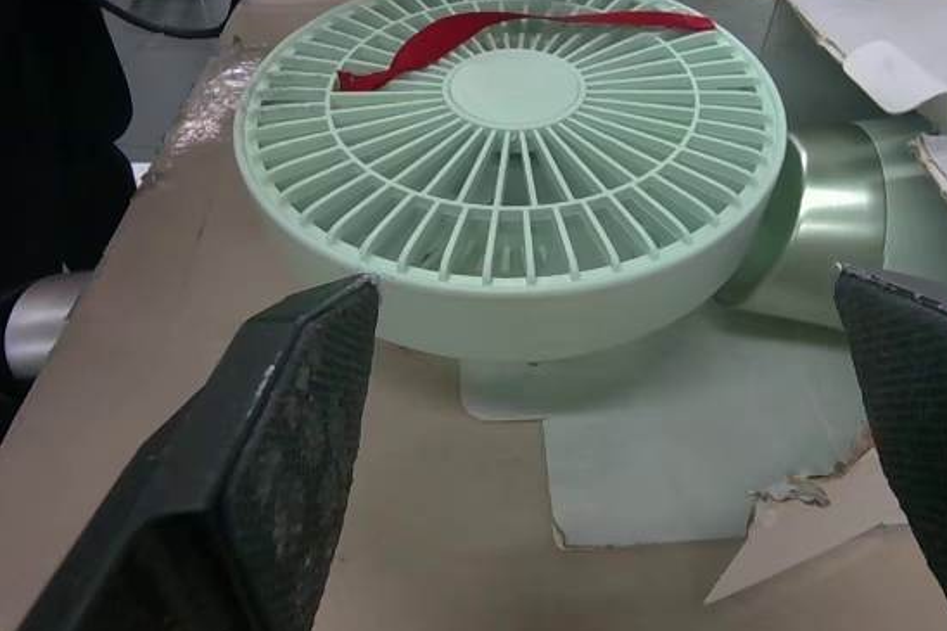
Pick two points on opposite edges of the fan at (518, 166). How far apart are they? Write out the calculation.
True span ≈ 12.3 cm
Edges: (241, 166), (780, 166)
Span in pixels = 780 - 241 = 539 px
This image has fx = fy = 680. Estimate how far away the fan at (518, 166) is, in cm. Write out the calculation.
Depth = focal length · true span / span in pixels = 680 · 12.3 / 539 = 15.5 cm
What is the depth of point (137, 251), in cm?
22.6
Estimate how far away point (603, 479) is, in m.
0.174
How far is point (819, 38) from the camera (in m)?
0.190
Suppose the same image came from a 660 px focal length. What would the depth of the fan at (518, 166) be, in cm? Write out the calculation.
Depth = focal length · true span / span in pixels = 660 · 12.3 / 539 = 15.1 cm
